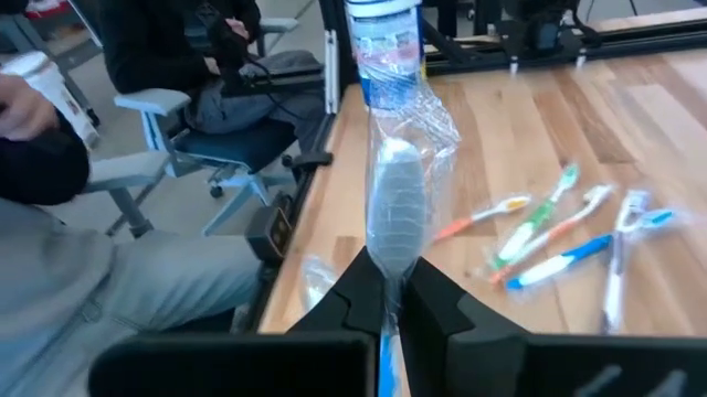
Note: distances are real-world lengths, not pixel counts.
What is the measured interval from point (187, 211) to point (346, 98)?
5.060 ft

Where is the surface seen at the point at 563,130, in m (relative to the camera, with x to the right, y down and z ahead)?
(0.290, -0.096, 0.492)

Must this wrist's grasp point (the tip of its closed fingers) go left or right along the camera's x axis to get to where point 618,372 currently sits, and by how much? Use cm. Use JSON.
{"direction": "right", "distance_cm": 1.6}

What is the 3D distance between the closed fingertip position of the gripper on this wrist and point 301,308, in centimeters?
27.2

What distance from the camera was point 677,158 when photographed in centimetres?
41.6

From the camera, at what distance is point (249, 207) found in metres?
1.783

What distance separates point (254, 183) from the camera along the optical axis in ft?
5.661

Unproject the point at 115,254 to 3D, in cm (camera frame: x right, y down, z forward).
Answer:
(-48.6, 11.1, 72.6)

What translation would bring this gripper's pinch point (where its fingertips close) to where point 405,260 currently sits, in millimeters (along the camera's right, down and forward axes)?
(2, -4, -21)

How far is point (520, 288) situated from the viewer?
33.0cm

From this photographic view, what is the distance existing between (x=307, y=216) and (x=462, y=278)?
0.203 metres

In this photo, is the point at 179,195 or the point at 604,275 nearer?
the point at 604,275

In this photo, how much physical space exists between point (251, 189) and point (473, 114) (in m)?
1.373

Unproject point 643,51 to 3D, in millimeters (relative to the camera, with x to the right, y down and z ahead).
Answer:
(493, -253, 605)

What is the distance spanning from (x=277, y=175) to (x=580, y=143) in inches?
58.81

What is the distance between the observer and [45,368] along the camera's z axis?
0.544 metres

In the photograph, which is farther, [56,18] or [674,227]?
[56,18]

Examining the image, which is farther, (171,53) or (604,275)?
(171,53)

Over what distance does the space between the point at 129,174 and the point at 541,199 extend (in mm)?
756

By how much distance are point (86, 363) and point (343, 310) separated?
704 millimetres

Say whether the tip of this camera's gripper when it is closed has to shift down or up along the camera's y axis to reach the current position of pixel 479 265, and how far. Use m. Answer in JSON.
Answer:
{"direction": "down", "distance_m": 0.047}

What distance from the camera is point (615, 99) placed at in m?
0.523

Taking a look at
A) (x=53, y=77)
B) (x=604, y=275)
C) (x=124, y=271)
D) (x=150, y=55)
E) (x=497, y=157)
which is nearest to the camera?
(x=604, y=275)

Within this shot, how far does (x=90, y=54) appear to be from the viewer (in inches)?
132.41

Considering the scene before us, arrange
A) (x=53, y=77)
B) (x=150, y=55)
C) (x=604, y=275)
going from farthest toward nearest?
(x=53, y=77), (x=150, y=55), (x=604, y=275)

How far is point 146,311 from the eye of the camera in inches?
26.52

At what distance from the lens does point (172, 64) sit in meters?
1.116
